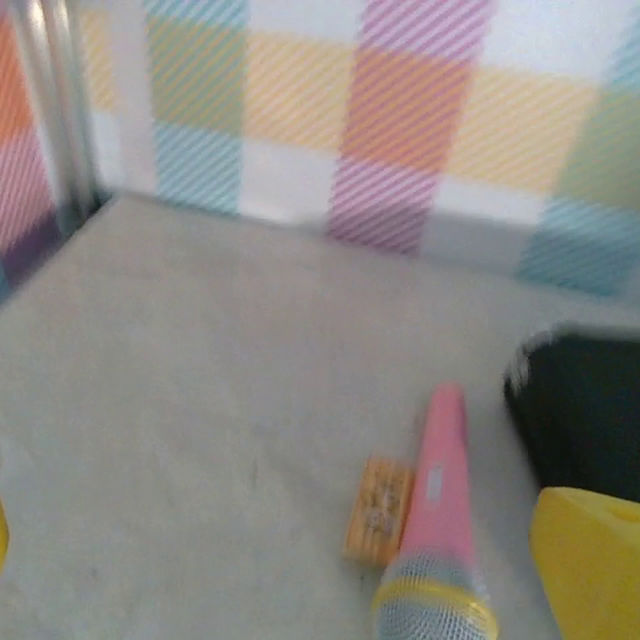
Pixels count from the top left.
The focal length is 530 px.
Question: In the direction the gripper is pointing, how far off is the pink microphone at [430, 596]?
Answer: Roughly 7.3 cm.

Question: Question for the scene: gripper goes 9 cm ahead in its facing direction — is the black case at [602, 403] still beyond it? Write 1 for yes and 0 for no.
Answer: 1

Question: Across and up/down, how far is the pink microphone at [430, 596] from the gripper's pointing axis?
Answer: 6.7 cm right, 12.2 cm down.

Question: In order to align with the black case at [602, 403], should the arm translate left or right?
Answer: Right.

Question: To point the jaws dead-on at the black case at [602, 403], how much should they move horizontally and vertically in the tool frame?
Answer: 17.3 cm right, 8.2 cm down.

